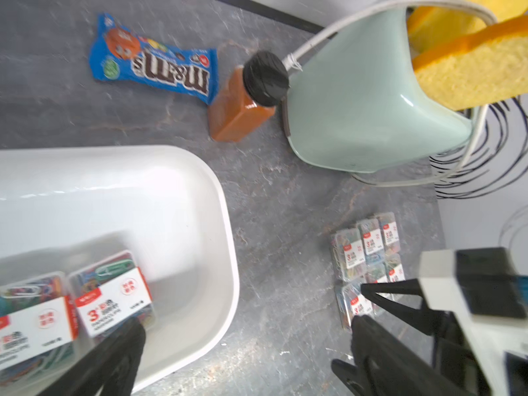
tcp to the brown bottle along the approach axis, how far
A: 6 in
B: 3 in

A

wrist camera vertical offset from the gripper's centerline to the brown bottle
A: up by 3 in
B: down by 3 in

A

